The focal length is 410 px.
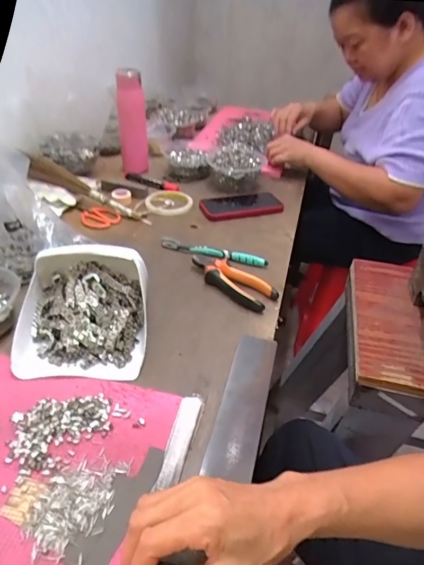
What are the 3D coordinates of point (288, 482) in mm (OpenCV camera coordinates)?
(61, 160, 324)

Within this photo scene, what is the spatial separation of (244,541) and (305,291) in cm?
138.3

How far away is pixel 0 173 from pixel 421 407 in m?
0.63

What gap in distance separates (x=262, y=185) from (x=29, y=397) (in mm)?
660

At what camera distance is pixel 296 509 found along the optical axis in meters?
0.30

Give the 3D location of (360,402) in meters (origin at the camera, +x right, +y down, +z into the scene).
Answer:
(0.208, 0.168, 0.569)

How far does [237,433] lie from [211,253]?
34.1cm

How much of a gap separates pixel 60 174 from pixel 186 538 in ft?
2.37

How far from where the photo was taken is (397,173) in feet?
2.99

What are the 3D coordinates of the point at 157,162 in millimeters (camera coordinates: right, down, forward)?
(-136, -296, 1005)

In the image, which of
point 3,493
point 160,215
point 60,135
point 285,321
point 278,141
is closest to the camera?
point 3,493

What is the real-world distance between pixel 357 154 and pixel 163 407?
90.6 centimetres

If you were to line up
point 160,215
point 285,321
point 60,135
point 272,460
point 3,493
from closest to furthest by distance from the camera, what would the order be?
point 3,493
point 272,460
point 160,215
point 60,135
point 285,321

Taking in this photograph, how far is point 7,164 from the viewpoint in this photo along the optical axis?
52.3 cm

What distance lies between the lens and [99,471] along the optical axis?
376mm

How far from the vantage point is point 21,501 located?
0.35 metres

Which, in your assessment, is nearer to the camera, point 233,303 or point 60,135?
point 233,303

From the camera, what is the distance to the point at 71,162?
2.873 ft

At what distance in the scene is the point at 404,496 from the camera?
1.075 ft

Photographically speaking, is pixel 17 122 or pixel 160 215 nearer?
pixel 160 215

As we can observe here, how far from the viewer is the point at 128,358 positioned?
49.6 cm

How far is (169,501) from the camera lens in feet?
0.96

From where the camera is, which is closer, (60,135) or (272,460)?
(272,460)
